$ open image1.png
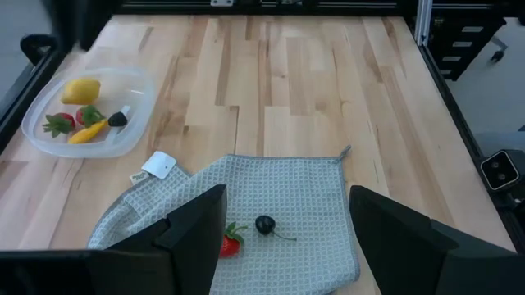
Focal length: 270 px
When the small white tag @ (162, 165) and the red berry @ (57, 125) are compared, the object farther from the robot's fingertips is the red berry.
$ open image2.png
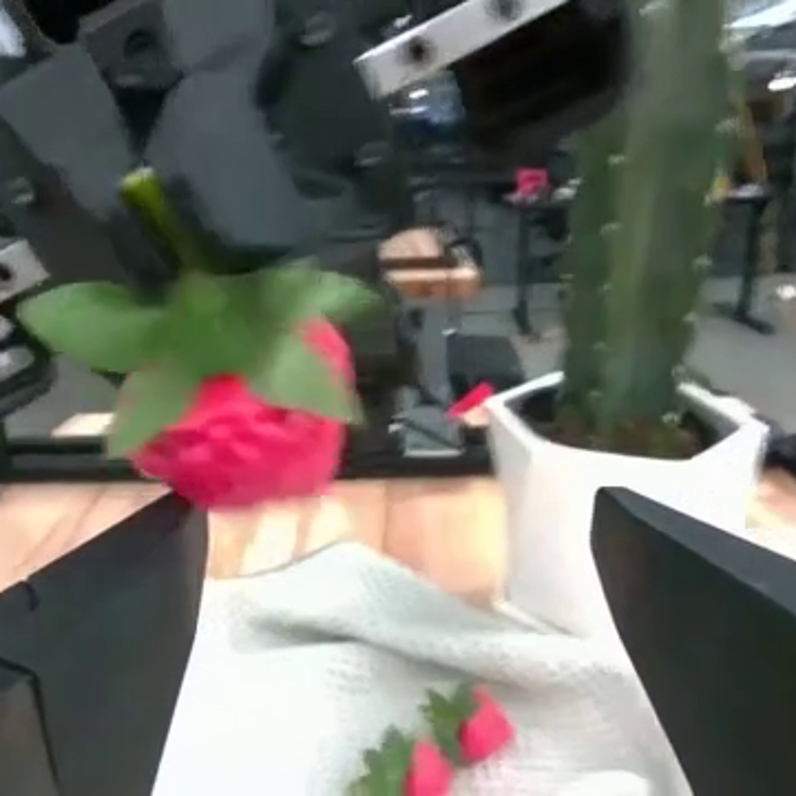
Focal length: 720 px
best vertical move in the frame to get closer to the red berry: up
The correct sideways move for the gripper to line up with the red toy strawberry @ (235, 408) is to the left.
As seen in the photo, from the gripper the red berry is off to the left.
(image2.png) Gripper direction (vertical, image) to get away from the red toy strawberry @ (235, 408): down.
